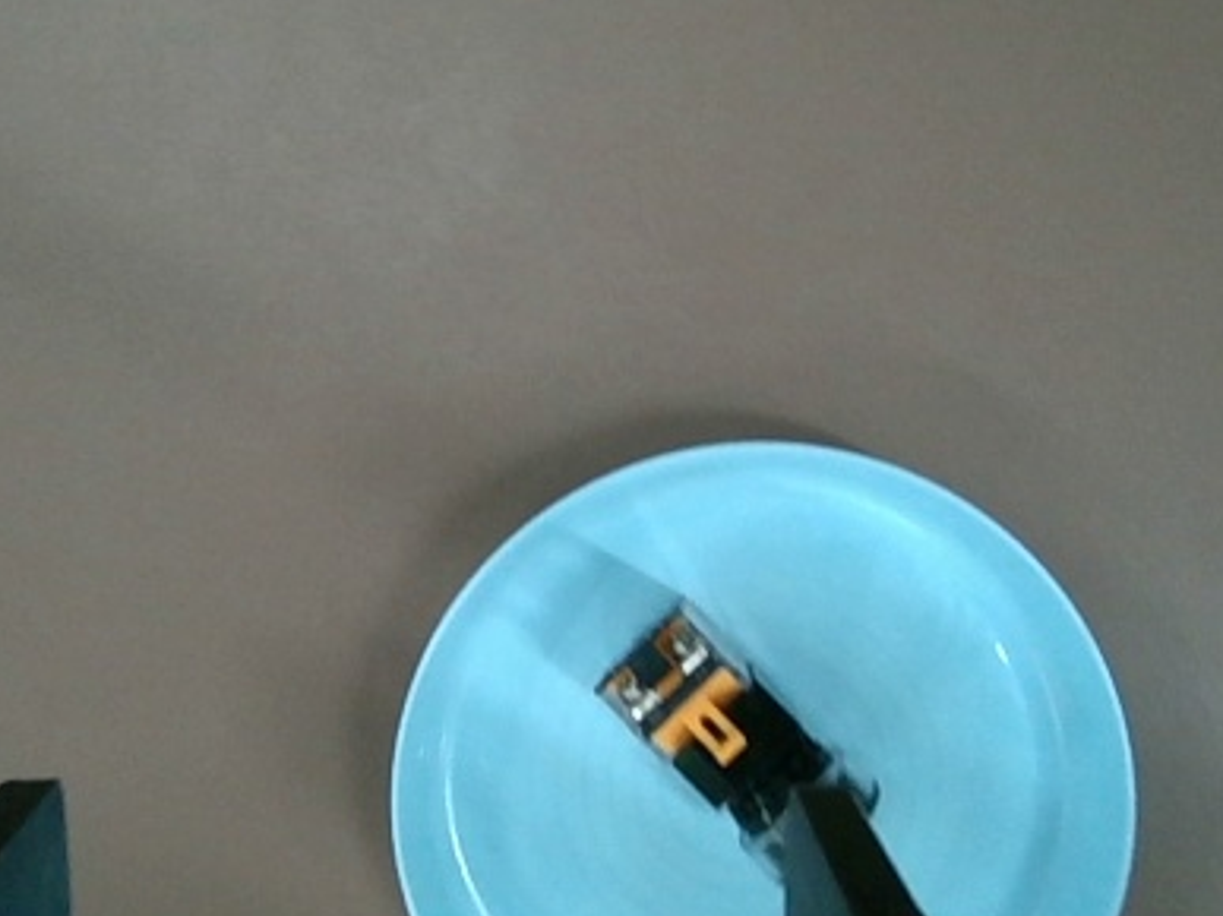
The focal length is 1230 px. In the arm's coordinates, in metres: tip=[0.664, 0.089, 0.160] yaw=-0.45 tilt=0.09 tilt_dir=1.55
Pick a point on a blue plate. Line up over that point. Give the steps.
Blue plate: pixel (971, 661)
Spot straight below the gripper: (486, 624)
Gap right in the image ~ 0.124 m
Gap up in the image ~ -0.012 m
Image right, in the arm's axes = (cos(yaw), sin(yaw)) = (cos(-0.45), sin(-0.45)) = (0.900, -0.435)
Image up, in the arm's axes = (-sin(yaw), cos(yaw)) = (0.435, 0.900)
Move = gap right * image right + gap up * image up = 0.124 * (0.900, -0.435) + (-0.012) * (0.435, 0.900) = (0.106, -0.065) m
Goal = tip + move = (0.664, 0.089) + (0.106, -0.065) = (0.770, 0.024) m
Length of the move = sqrt(0.106**2 + (-0.065)**2) = 0.124 m
Already lined up (within 0.02 m)? 0.124 >= 0.02, so no
